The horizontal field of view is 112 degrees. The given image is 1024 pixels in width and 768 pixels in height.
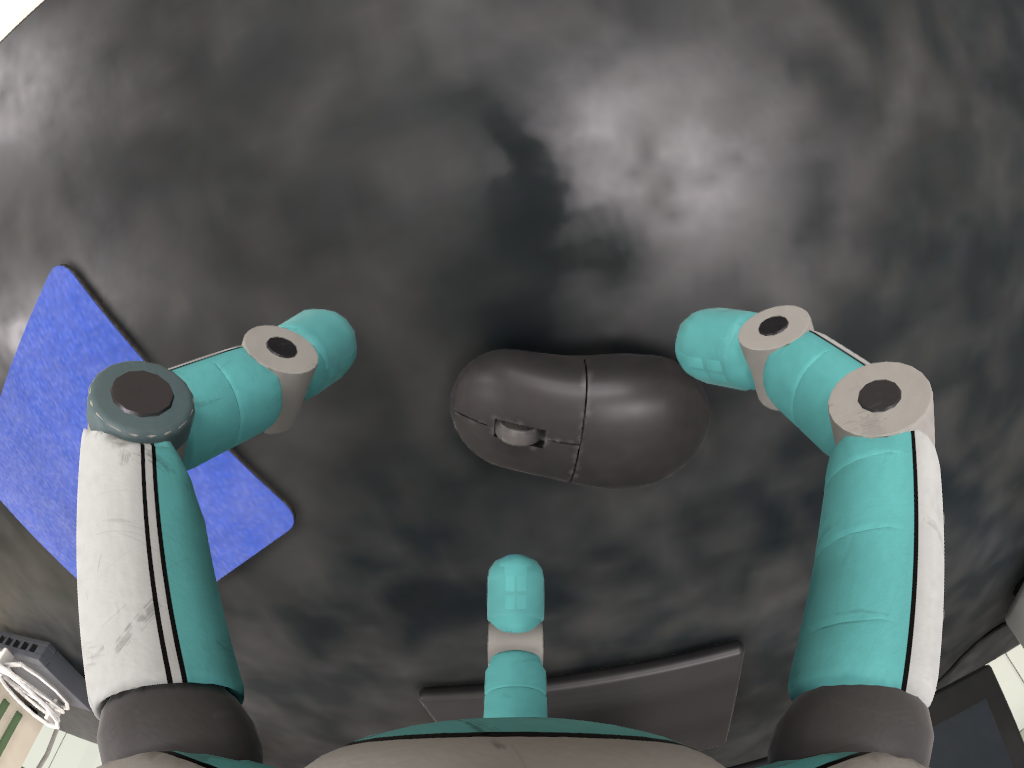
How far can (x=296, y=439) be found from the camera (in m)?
0.247

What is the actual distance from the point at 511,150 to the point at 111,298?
0.211 metres

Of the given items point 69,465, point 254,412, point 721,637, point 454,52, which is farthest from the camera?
point 721,637

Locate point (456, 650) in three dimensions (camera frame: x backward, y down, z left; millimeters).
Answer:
(-322, 180, 37)

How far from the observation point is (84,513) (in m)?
0.061

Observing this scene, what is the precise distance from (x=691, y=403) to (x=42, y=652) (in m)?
0.686

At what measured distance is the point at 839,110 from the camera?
172 mm

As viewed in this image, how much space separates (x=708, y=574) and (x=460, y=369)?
0.195 meters

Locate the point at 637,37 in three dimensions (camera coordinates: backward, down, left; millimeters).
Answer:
(-166, -132, -48)

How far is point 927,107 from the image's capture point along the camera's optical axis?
0.544ft

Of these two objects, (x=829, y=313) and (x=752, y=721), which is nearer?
(x=829, y=313)

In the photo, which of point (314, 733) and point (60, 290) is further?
point (314, 733)

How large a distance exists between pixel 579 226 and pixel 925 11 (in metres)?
0.206

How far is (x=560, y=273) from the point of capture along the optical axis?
0.687ft

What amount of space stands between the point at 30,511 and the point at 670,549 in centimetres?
46.8

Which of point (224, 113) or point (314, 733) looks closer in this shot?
point (224, 113)

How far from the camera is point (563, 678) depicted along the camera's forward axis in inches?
12.86

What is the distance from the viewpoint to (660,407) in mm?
195

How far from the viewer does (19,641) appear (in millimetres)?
384

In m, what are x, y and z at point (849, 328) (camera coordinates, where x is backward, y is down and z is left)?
(-0.217, -0.027, -0.163)

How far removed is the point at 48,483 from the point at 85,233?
198 mm

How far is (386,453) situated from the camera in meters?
0.249

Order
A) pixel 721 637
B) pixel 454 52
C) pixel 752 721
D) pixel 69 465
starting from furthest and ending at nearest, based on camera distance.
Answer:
1. pixel 752 721
2. pixel 721 637
3. pixel 69 465
4. pixel 454 52
